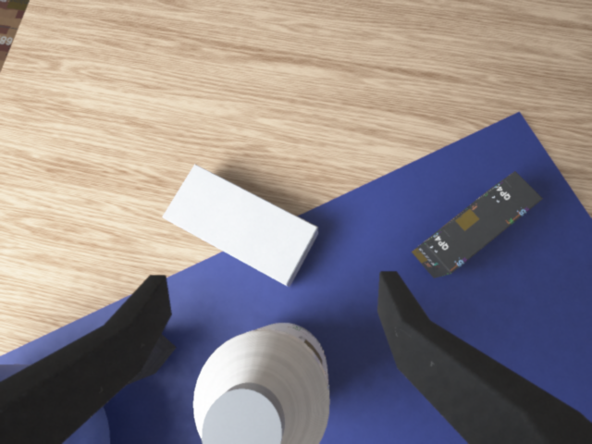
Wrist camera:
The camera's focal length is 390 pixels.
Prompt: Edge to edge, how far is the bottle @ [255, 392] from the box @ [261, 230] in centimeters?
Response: about 2.7 centimeters

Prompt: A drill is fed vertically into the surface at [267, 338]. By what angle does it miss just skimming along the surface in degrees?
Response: about 33°

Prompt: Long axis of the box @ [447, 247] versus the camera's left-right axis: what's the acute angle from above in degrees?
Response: about 38°

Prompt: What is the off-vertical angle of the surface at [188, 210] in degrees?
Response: about 90°

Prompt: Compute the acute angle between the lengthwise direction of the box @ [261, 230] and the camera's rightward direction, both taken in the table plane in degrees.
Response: about 29°

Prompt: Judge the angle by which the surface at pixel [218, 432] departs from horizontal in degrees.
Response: about 0°

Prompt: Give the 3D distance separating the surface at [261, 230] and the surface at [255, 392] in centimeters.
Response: about 15.5 centimeters

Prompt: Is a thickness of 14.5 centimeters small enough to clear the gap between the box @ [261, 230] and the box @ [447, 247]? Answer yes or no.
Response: no

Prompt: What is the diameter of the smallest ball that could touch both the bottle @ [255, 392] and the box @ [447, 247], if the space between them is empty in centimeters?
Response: about 10.0 centimeters

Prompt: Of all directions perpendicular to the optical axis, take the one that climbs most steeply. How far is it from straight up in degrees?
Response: about 77°

